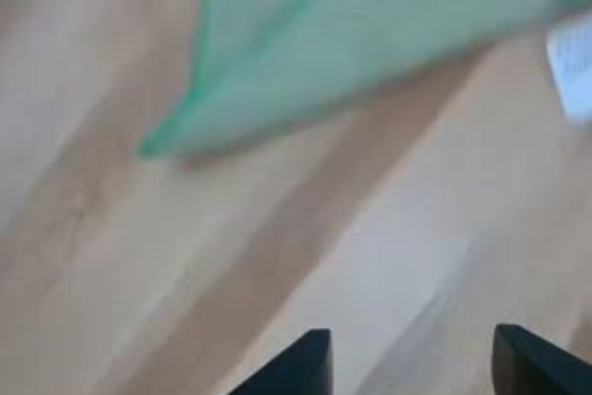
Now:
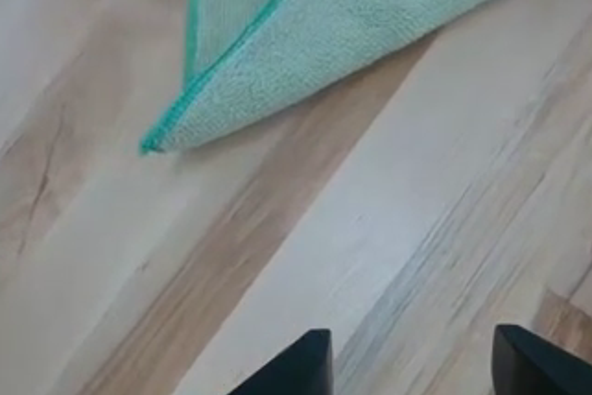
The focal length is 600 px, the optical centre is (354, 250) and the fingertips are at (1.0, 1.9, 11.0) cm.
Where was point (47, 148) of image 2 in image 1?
[100, 158]
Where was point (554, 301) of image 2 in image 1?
out of view
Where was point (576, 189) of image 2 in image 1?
out of view
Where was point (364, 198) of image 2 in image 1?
[406, 217]
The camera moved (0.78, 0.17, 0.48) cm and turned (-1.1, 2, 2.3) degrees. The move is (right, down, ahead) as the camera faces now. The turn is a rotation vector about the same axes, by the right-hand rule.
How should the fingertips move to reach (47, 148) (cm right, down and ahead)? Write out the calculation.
Same point in image 1: (100, 158)
Lens distortion: small
Without the rotation = (100, 158) rotated by (1.1, -2, -2.3) degrees = (70, 156)
Disparity in x = 70 - 47 = 23 px
Pixels from centre = 70 - 354 = -284 px
Depth = (focal length * move right - pixels from centre * move ahead) / disparity = (600 * 0.78 - (-284) * 0.48) / 23 = (468 - (-136.32)) / 23 = 604.32 / 23 = 26.3 cm
Right of the camera = (x - centre x) * depth / focal length = (47 - 354) * 26.3 / 600 = -13.5 cm
Down from the camera = (y - centre y) * depth / focal length = (148 - 250) * 26.3 / 600 = -4.5 cm
From the fingertips = (right, down, depth) - fingertips = (-13.5, -4.5, 26.3) - (1.0, 1.9, 11.0) = (-14.5, -6.4, 15.3) cm
Between the fingers? no
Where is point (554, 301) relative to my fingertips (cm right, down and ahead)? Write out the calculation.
Same point in image 1: out of view, so can't triangulate
Depth by eye ~ 21.6 cm
Right of the camera = (x - centre x) * depth / focal length = (554 - 354) * 21.6 / 600 = 7.2 cm
Down from the camera = (y - centre y) * depth / focal length = (301 - 250) * 21.6 / 600 = 1.8 cm
From the fingertips = (right, down, depth) - fingertips = (7.2, 1.8, 21.6) - (1.0, 1.9, 11.0) = (6.2, -0.1, 10.6) cm
Between the fingers? no
